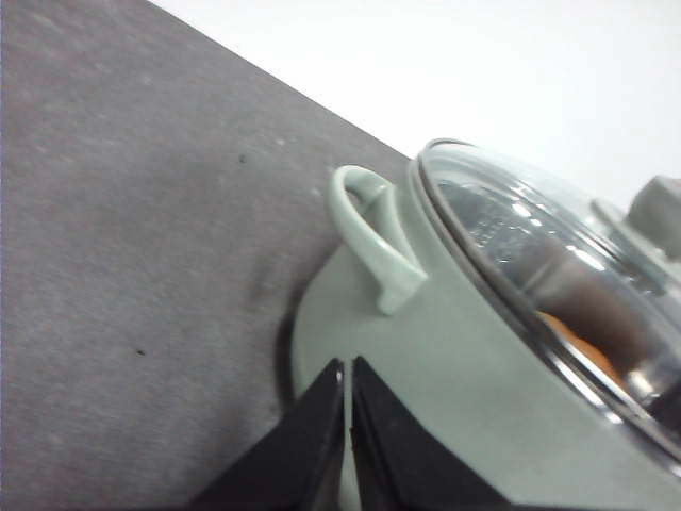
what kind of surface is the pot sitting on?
it's on a plain, dark grey surface with a few small specks on it.
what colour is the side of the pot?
it's a pale grey-green.
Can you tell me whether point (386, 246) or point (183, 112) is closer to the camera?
point (386, 246)
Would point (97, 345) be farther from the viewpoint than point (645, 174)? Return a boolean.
false
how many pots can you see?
there's just one pot.
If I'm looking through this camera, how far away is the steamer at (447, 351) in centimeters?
18.0 centimeters
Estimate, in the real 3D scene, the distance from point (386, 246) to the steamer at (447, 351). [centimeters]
4.6 centimeters
